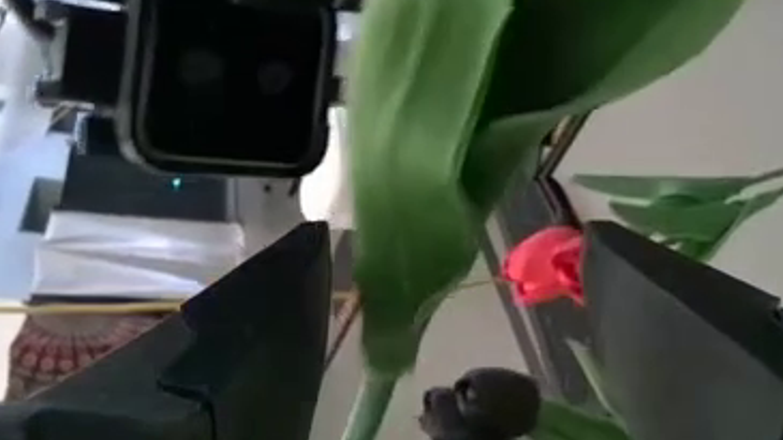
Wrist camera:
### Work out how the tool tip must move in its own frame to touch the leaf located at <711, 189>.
right 14.8 cm / down 10.1 cm / forward 23.6 cm

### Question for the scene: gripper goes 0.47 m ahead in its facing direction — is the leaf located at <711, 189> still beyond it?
nope

